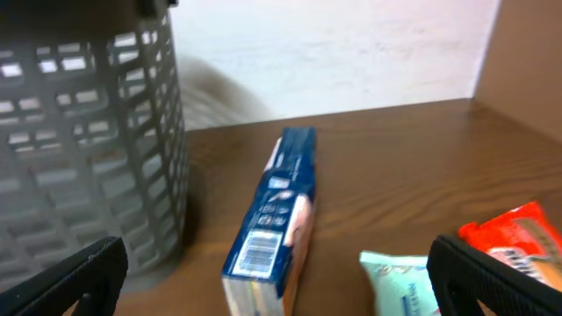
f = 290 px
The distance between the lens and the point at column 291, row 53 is 573 millimetres.
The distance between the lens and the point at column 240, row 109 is 622 millimetres.
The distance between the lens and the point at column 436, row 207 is 371 millimetres.
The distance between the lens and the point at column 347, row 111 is 655 millimetres.
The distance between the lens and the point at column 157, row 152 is 235 millimetres.
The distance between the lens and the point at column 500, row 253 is 266 millimetres.
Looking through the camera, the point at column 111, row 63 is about 175 millimetres away.
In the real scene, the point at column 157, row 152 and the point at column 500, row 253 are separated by 325 millimetres, point to point.
